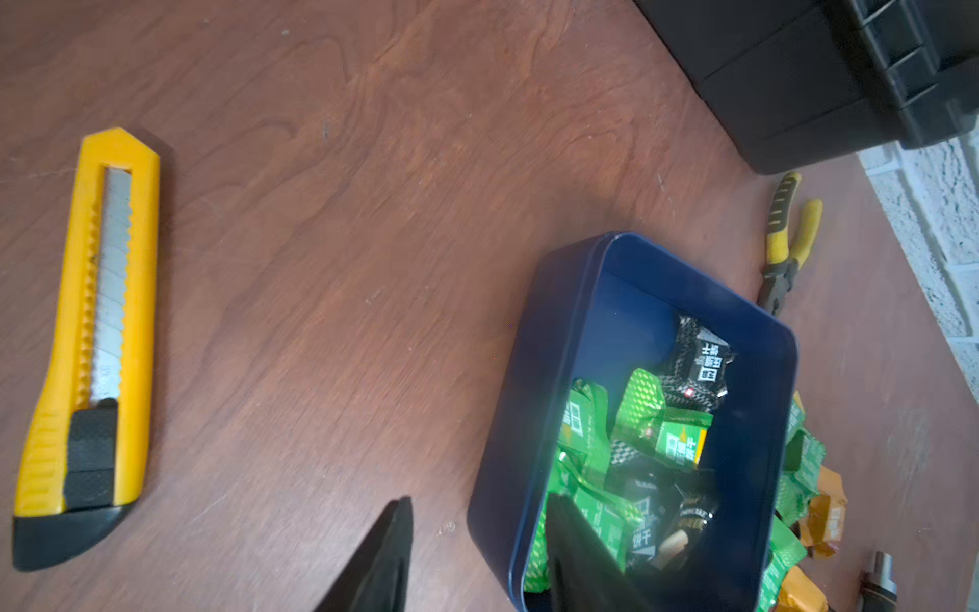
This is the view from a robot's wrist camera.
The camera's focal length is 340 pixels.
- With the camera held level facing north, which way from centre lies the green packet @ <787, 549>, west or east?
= east
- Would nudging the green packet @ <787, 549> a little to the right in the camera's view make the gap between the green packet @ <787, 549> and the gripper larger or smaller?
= larger
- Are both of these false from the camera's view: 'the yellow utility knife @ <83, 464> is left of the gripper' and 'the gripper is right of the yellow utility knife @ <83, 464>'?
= no
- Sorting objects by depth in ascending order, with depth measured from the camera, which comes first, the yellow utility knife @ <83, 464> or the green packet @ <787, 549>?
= the yellow utility knife
